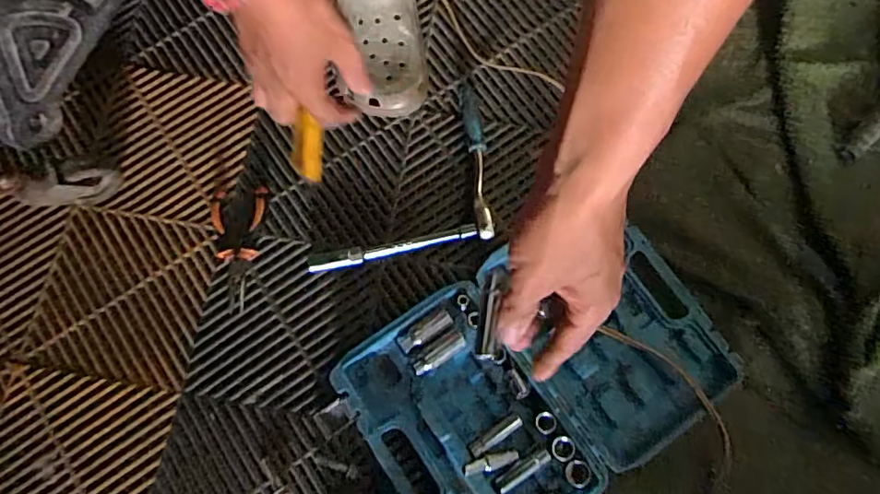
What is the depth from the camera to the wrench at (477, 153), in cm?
68.0
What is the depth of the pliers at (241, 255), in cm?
66.4
